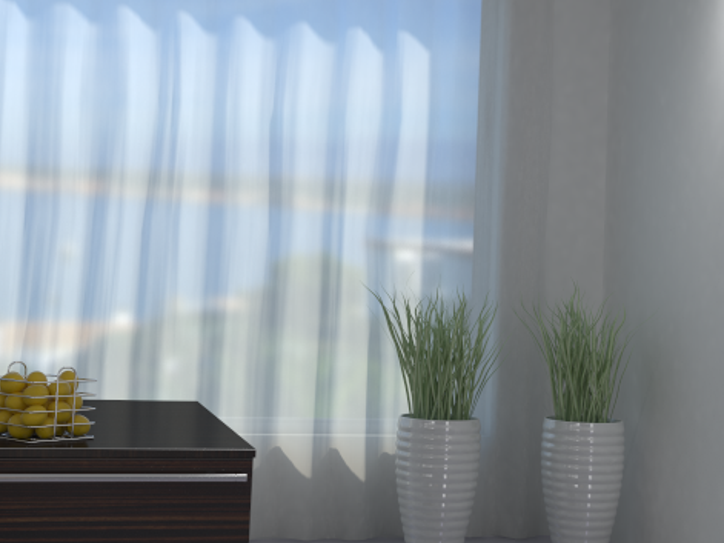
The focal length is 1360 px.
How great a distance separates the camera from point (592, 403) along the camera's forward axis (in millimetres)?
6372

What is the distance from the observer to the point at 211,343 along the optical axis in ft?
21.8

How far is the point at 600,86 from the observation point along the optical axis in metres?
7.20

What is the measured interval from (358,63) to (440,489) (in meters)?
2.16

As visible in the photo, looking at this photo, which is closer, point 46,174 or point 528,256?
point 46,174

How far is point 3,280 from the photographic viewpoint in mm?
6446

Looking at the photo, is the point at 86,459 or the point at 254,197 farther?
the point at 254,197

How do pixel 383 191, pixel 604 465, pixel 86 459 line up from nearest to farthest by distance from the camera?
pixel 86 459
pixel 604 465
pixel 383 191

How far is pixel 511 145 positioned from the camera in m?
7.04

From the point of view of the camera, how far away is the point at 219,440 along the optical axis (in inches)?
134

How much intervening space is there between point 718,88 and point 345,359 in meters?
2.25

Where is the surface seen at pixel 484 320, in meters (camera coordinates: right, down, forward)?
(0.60, 0.24, 6.62)

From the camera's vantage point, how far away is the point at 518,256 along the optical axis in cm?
699

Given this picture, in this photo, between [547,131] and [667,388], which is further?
[547,131]

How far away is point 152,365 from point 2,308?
2.45 feet

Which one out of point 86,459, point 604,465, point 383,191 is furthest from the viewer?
point 383,191

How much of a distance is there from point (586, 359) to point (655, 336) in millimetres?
367

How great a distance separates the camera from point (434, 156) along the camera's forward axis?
22.6 feet

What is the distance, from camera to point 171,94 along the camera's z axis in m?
6.62

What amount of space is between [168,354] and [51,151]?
111 cm

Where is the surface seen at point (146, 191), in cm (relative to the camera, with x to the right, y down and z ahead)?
(-102, -38, 655)

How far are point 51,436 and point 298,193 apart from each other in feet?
11.8

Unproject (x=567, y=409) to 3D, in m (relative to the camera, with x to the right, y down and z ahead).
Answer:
(0.98, 0.65, 6.47)
